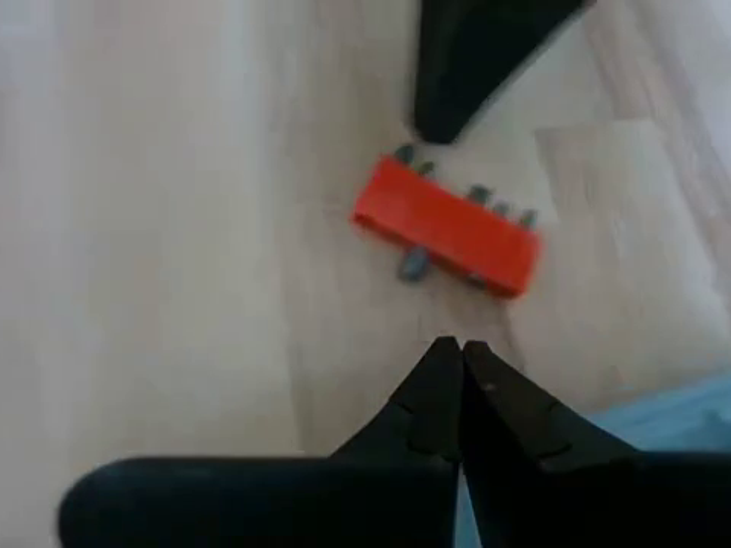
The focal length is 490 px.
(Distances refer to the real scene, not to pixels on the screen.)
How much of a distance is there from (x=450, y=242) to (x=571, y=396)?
0.172 ft

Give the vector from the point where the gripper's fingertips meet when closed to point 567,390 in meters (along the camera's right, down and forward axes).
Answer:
(0.032, 0.011, 0.019)

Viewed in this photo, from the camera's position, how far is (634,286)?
136mm

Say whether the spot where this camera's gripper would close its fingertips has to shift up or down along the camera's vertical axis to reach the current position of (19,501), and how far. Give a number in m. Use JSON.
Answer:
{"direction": "down", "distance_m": 0.028}

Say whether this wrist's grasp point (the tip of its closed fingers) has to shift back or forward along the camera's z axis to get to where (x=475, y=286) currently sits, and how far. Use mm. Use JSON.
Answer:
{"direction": "forward", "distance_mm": 25}

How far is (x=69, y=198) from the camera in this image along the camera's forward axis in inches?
5.16

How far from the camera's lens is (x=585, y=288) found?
0.443 feet

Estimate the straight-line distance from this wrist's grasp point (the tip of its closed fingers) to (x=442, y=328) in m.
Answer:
0.022

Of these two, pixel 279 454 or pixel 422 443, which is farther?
pixel 279 454

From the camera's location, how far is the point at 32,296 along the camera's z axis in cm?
12.4

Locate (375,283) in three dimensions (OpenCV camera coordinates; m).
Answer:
(0.003, 0.003, 0.131)

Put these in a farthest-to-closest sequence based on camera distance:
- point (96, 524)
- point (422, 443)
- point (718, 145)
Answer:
point (718, 145), point (422, 443), point (96, 524)

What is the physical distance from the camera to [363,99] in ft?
0.480

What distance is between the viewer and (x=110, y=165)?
0.441 ft

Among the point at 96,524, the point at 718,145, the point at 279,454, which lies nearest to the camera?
the point at 96,524

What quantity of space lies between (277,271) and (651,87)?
13.7cm

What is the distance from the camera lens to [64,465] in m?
0.114

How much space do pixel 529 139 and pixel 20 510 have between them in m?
0.157

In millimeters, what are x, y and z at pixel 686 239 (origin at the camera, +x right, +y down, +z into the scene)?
(99, -11, 142)

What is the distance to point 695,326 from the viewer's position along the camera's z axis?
13.4 cm

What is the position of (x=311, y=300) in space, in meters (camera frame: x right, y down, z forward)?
(-0.013, 0.007, 0.128)

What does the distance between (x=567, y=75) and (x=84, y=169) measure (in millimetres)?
144

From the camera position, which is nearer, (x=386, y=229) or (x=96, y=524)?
(x=96, y=524)

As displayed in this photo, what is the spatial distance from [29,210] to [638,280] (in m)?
0.163

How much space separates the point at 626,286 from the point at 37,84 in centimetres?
17.1

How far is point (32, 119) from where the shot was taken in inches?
5.36

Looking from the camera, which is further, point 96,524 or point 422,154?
point 422,154
